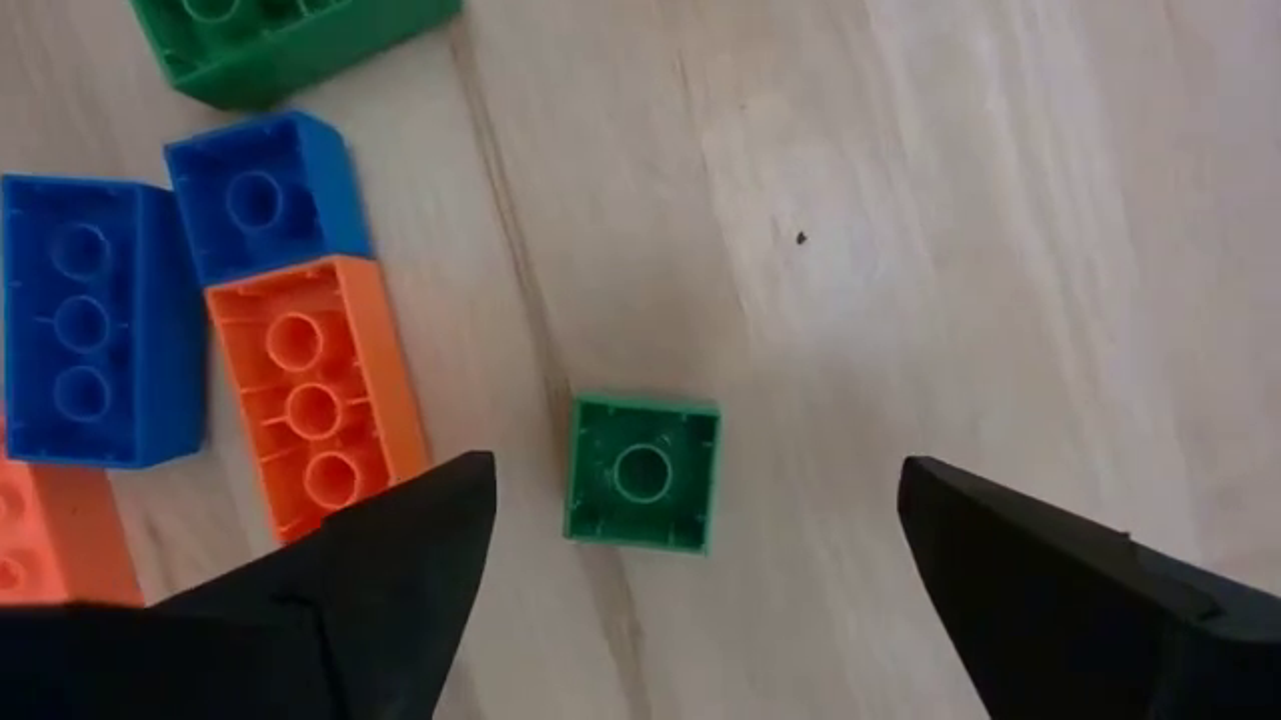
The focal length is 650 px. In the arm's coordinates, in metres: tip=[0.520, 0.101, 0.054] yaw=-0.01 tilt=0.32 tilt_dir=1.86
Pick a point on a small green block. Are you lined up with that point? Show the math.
Small green block: at (641, 475)
Spot straight below the gripper: (706, 438)
Error right in the picture: about -0.014 m
Error up in the picture: about -0.008 m
Picture right, in the arm's axes = (cos(yaw), sin(yaw)) = (cos(-0.01), sin(-0.01)) = (1.000, -0.010)
Picture up, in the arm's axes = (-sin(yaw), cos(yaw)) = (0.010, 1.000)
Move = error right * picture right + error up * picture up = -0.014 * (1.000, -0.010) + (-0.008) * (0.010, 1.000) = (-0.014, -0.008) m
New position = tip + move = (0.520, 0.101) + (-0.014, -0.008) = (0.506, 0.093) m
Length of the move = sqrt((-0.014)^2 + (-0.008)^2) = 0.016 m
Lined up (within 0.02 m)? 0.016 < 0.02, so yes
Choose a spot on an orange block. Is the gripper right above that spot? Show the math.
Orange block: at (317, 409)
Spot straight below the gripper: (706, 438)
Error right in the picture: about -0.088 m
Error up in the picture: about 0.006 m
Picture right, in the arm's axes = (cos(yaw), sin(yaw)) = (cos(-0.01), sin(-0.01)) = (1.000, -0.010)
Picture up, in the arm's axes = (-sin(yaw), cos(yaw)) = (0.010, 1.000)
Move = error right * picture right + error up * picture up = -0.088 * (1.000, -0.010) + 0.006 * (0.010, 1.000) = (-0.088, 0.007) m
New position = tip + move = (0.520, 0.101) + (-0.088, 0.007) = (0.432, 0.108) m
Length of the move = sqrt((-0.088)^2 + 0.007^2) = 0.088 m
Lined up (within 0.02 m)? 0.088 >= 0.02, so no
